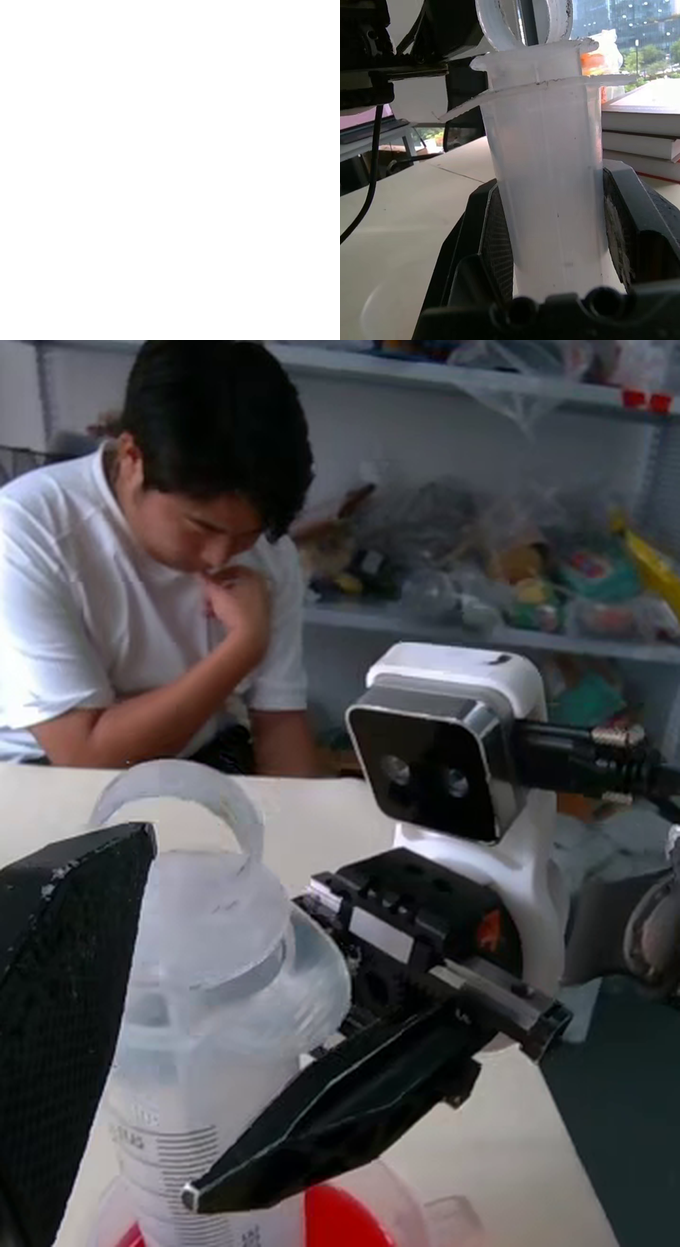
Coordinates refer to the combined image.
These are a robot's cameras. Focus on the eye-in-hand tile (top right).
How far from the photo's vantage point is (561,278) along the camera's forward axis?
0.293 ft

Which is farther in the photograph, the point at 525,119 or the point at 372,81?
the point at 372,81

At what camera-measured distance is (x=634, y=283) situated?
0.063 metres

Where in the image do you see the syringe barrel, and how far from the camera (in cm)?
(542,127), 7.5 cm

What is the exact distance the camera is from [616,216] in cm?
7.4

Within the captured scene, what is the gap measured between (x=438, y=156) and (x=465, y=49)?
1.765 ft

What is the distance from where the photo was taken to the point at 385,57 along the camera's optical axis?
0.481ft

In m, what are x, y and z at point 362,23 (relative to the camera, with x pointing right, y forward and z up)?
(-0.071, 0.137, 0.071)

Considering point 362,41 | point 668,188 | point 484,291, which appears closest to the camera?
point 484,291

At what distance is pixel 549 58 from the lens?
0.072m

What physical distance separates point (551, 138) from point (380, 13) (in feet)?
0.399

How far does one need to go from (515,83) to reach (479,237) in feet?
0.135

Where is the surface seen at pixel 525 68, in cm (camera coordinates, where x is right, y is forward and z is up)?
(0.4, 7.3, 2.7)

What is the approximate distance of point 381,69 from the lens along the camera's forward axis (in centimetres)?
14.6

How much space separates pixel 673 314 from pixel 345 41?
0.163 m

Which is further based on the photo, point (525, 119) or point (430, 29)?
point (430, 29)

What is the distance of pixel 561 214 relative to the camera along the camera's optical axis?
0.266 feet

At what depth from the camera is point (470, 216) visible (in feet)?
0.253
